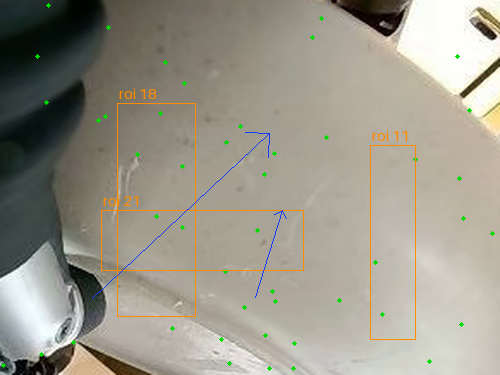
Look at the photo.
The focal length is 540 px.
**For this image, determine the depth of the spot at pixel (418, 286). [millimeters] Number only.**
112

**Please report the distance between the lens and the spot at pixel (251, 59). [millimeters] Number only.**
85

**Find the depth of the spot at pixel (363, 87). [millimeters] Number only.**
89

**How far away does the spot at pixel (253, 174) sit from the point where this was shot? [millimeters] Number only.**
99

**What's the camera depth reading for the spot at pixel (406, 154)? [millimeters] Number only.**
101

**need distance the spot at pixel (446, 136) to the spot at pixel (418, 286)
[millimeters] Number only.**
30

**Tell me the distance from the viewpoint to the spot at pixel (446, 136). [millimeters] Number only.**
102

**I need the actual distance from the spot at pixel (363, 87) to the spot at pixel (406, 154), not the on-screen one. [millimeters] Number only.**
18

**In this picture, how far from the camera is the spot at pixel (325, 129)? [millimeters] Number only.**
96

